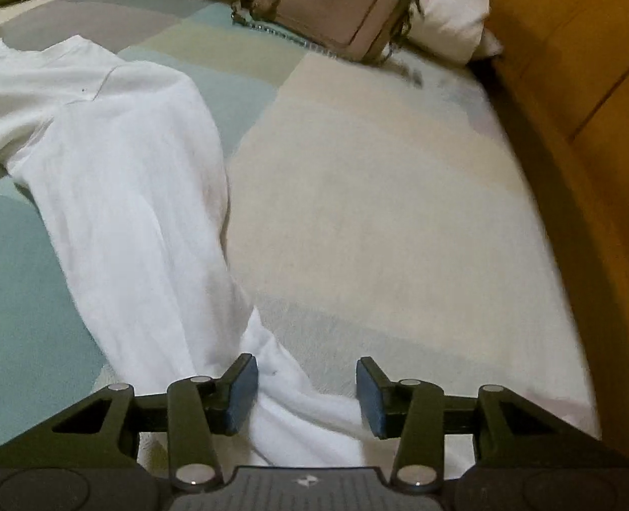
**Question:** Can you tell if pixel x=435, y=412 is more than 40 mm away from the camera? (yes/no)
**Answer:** yes

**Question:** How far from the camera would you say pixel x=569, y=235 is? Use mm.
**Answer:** Roughly 321 mm from the viewpoint.

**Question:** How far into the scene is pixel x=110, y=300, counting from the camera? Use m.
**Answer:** Pixel x=110, y=300 sits about 0.140 m away.

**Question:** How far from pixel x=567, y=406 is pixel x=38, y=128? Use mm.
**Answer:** They're about 419 mm apart.

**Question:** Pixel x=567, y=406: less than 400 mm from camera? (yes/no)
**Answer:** yes

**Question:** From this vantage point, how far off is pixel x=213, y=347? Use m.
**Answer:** Pixel x=213, y=347 sits about 0.134 m away.

